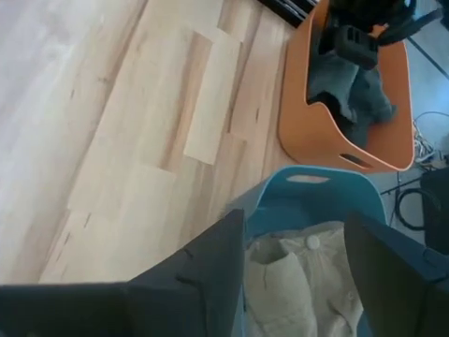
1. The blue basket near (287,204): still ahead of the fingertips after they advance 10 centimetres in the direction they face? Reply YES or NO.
YES
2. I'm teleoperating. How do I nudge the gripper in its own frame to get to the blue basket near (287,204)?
right: 1.3 centimetres, down: 13.7 centimetres and forward: 28.5 centimetres
